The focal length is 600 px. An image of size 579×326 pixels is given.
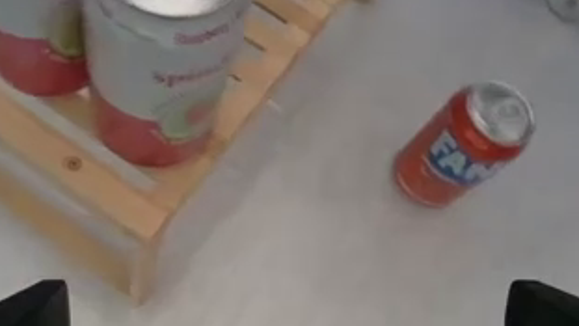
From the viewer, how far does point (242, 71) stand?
1.155ft

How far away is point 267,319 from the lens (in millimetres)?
463

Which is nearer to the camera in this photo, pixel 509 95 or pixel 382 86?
pixel 509 95

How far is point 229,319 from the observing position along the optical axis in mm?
455

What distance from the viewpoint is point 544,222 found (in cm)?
56.9

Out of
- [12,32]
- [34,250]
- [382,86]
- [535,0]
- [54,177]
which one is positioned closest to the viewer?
[12,32]

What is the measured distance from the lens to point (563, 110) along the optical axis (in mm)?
632

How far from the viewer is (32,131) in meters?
0.302

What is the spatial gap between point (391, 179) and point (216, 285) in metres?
0.186

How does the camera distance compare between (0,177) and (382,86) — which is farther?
(382,86)

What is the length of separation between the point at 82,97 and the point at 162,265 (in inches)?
7.13

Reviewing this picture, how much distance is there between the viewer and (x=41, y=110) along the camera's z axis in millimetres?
434

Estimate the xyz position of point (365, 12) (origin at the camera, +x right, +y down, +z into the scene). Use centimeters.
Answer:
(7.4, -14.9, 62.1)

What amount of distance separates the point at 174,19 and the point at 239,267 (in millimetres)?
296

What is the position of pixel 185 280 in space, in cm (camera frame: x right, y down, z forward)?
(-8.2, 9.1, 45.8)

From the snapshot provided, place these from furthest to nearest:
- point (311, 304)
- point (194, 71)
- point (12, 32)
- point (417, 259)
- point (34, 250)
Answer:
point (417, 259) > point (311, 304) > point (34, 250) > point (12, 32) > point (194, 71)

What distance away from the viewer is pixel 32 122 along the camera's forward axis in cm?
30.5

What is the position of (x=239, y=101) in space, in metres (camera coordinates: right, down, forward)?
(-0.029, -0.034, 0.343)

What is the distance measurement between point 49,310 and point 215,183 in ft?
1.334

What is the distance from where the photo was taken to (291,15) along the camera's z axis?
0.377 m

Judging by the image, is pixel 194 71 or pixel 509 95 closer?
pixel 194 71

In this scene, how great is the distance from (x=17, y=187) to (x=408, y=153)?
31.8cm

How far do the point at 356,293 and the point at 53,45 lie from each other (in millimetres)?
319
